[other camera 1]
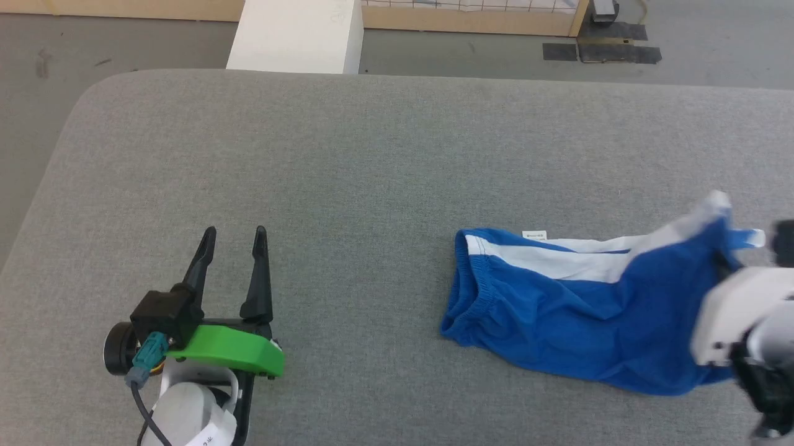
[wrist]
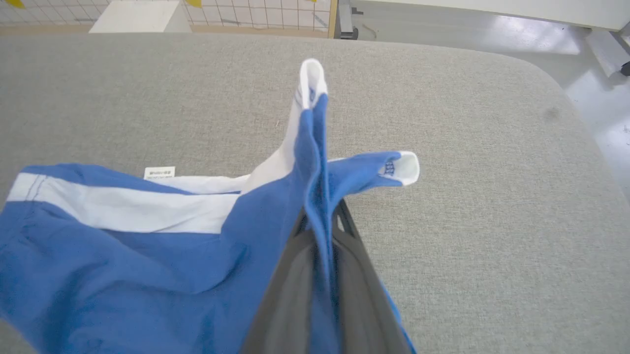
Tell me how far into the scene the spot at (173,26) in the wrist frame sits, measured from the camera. 694 mm
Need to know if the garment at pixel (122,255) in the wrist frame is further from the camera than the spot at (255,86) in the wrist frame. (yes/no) No
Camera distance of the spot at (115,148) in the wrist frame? 225 mm
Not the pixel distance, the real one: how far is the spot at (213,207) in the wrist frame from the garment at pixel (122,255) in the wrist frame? 65 mm
